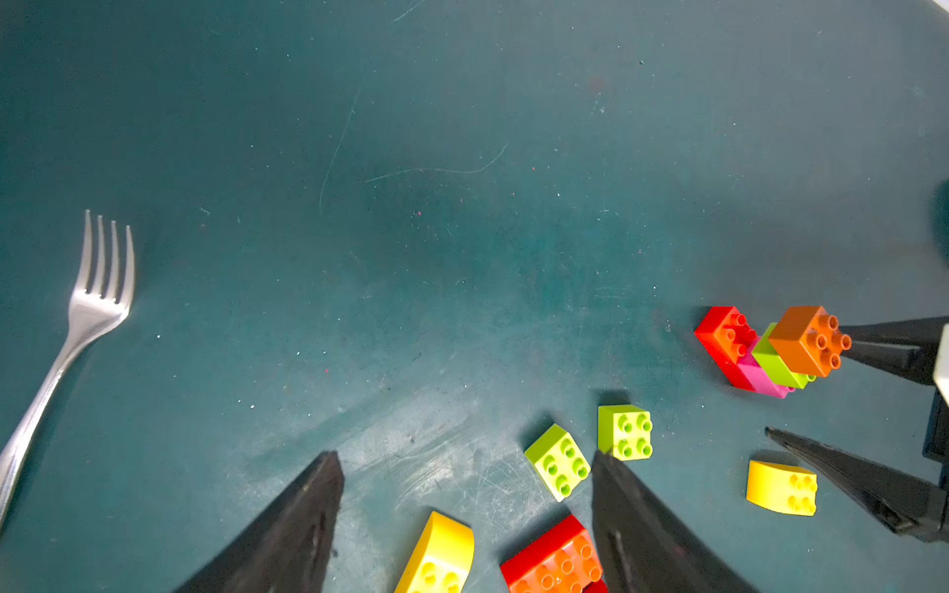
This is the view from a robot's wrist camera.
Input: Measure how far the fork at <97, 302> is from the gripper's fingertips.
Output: 0.224 metres
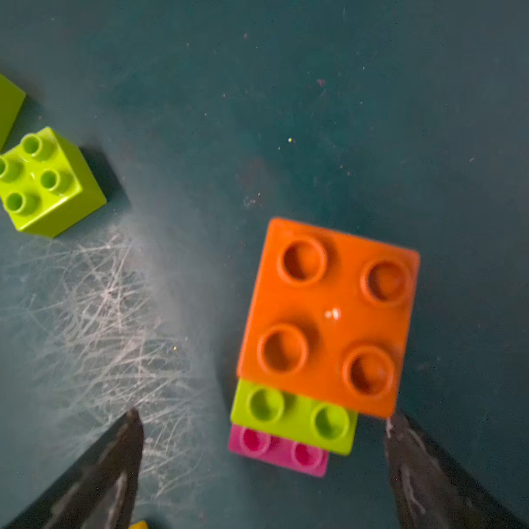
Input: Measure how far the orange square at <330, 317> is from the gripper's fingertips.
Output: 0.055 metres
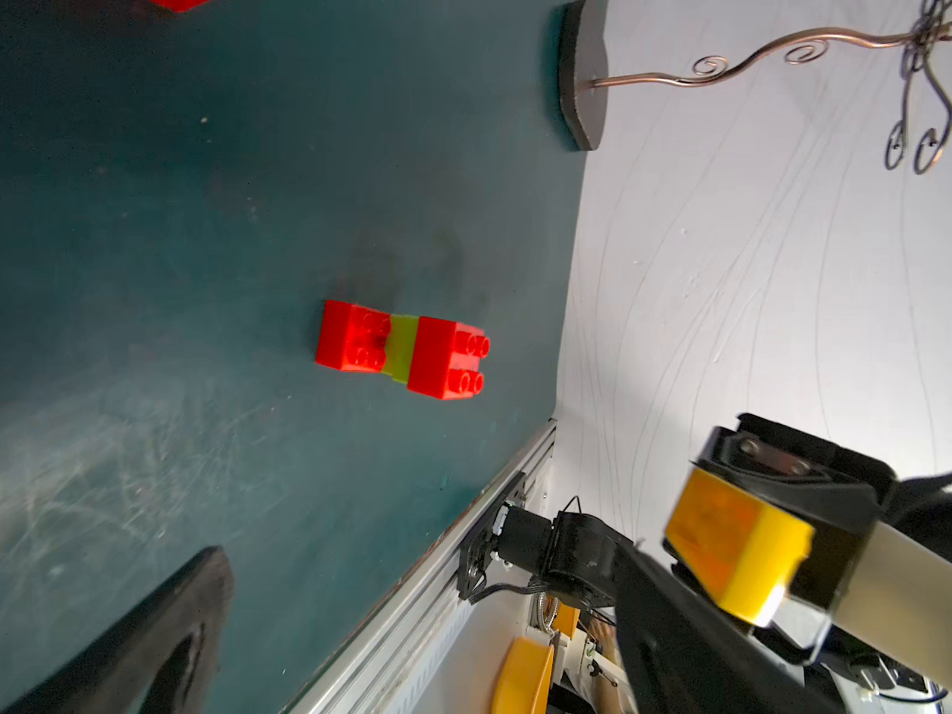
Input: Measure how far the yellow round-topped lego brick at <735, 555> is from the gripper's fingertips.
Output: 0.104 metres
